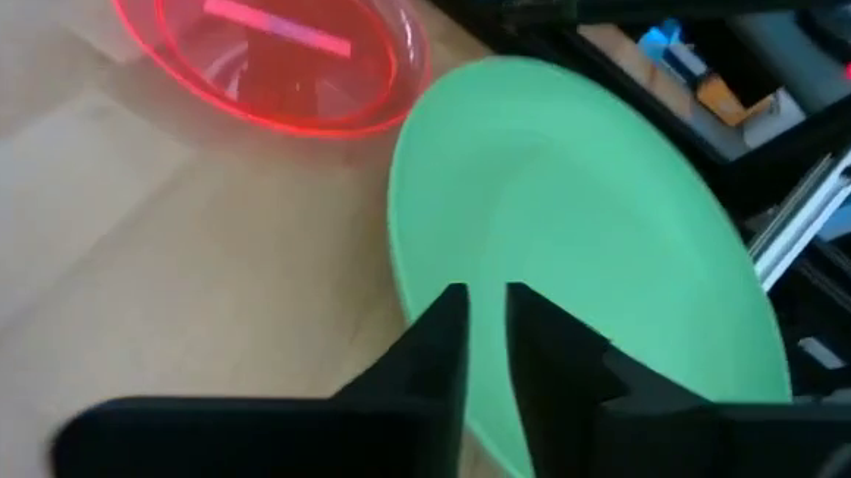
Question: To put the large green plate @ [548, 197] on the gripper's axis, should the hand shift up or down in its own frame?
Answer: down

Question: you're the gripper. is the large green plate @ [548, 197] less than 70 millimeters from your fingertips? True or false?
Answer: false

